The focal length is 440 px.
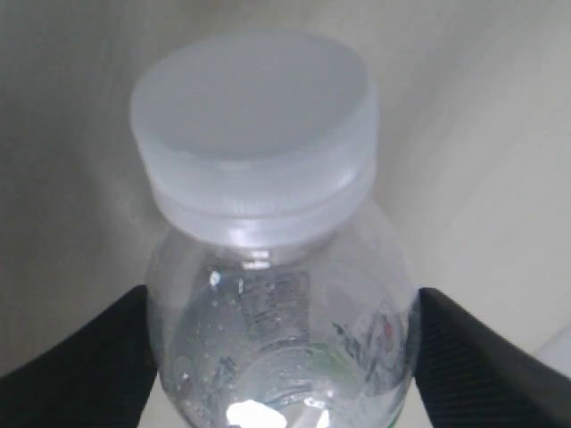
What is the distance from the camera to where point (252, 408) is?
0.101 meters

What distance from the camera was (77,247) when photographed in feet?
0.413

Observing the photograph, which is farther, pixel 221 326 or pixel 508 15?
pixel 508 15

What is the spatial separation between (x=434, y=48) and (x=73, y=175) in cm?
10.2

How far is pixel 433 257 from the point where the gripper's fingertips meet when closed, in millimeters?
102

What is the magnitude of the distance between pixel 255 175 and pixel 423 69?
5.9 cm

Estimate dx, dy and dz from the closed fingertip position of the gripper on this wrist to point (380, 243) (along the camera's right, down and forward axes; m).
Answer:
(0.039, -0.013, 0.054)

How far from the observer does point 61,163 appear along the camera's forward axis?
0.108 meters

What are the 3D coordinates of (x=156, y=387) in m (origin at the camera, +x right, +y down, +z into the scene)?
(-0.054, 0.081, 0.188)

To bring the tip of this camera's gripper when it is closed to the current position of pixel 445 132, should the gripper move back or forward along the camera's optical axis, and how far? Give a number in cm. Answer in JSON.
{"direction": "forward", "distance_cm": 2.7}

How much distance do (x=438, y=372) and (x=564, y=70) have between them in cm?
11.1

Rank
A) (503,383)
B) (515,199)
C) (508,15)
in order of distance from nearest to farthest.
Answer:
(503,383)
(508,15)
(515,199)

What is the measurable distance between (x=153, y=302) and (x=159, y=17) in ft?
0.219

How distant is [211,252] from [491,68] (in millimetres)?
101

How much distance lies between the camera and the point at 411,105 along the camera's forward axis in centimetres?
13.4

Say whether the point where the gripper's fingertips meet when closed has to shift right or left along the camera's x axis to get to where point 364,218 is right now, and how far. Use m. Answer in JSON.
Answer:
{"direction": "right", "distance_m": 0.030}

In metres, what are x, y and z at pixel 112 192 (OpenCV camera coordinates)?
(-0.046, -0.001, 0.118)

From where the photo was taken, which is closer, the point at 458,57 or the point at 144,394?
the point at 144,394

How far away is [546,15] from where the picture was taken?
130mm

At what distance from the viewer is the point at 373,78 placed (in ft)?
0.403

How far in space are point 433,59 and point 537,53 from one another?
0.128ft

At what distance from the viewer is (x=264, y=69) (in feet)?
0.376

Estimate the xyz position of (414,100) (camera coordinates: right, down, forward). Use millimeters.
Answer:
(39, -29, 134)

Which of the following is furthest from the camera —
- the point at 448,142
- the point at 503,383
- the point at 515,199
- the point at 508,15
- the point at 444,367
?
the point at 515,199

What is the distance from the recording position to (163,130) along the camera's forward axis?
0.110 m

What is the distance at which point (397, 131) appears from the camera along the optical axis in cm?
13.9
